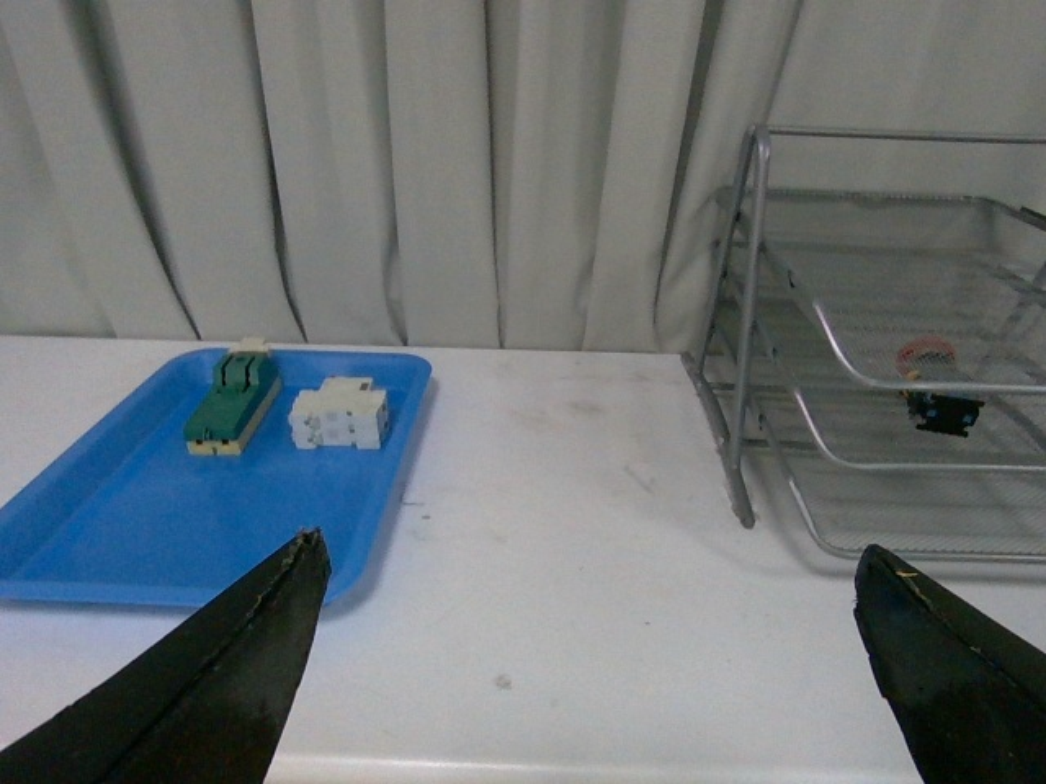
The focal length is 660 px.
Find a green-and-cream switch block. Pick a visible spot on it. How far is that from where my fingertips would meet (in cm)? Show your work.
Where the fingertips would meet: pixel (579, 539), depth ≈ 10.2 cm
Green-and-cream switch block: pixel (229, 400), depth ≈ 57.7 cm
Forward = object depth - fingertip depth = 57.7 - 10.2 = 47.5 cm
Right of the fingertips ≈ -26.9 cm
Down from the fingertips ≈ -2.2 cm
Distance = sqrt(forward^2 + right^2 + down^2) = sqrt(47.5^2 + (-26.9)^2 + (-2.2)^2) = 54.6 cm
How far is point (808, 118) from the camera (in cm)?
59.9
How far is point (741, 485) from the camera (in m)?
0.518
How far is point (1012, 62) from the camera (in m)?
0.570
